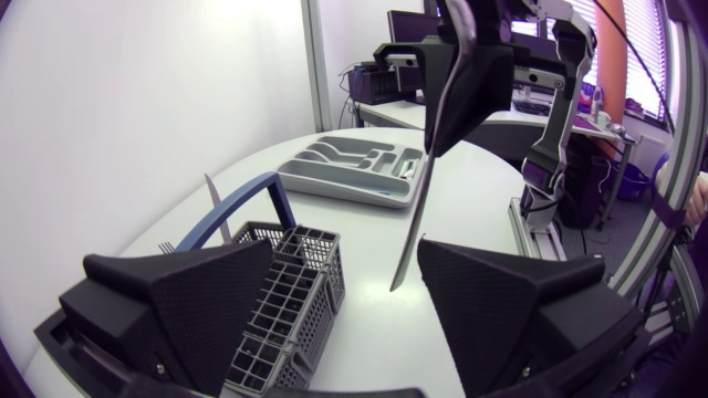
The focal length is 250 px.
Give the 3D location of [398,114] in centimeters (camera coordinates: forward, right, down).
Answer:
(122.6, 28.2, -33.6)

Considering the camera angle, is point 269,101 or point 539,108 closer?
point 269,101

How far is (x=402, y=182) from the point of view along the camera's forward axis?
57.9 cm

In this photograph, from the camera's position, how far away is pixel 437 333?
27.9cm

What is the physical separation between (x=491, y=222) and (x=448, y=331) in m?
0.47

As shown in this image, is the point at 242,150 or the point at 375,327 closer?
the point at 375,327

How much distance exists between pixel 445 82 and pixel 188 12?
868 millimetres

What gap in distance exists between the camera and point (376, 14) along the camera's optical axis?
1791mm

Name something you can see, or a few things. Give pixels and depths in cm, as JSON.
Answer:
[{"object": "thin blade", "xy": [212, 194], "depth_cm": 29.6}]

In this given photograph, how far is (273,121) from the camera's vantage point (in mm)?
1114

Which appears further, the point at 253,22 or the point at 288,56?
the point at 288,56

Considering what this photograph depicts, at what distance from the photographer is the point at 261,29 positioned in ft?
3.03

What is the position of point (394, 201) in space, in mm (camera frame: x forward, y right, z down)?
(516, 106, 45)

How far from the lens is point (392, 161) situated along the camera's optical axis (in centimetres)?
70.3

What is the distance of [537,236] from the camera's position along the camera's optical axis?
0.34 meters

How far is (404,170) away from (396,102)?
3.015ft

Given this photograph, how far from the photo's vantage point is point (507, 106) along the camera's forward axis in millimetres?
140

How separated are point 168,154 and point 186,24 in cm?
42.7
